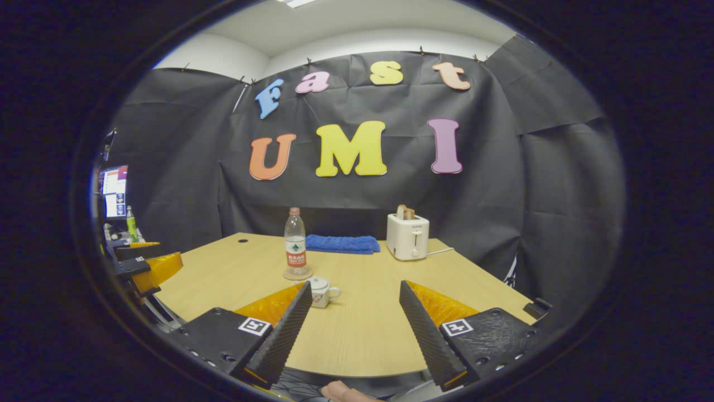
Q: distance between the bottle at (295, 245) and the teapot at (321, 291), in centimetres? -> It comes to 19.0 centimetres.
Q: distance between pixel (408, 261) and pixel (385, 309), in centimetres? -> It comes to 31.5 centimetres.
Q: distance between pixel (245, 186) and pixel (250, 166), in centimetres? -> It comes to 14.4 centimetres.
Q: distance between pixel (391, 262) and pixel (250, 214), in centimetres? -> It comes to 86.6 centimetres.
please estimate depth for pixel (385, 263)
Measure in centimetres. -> Estimated at 61.5 centimetres.
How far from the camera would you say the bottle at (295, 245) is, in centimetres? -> I'd say 47.2 centimetres.
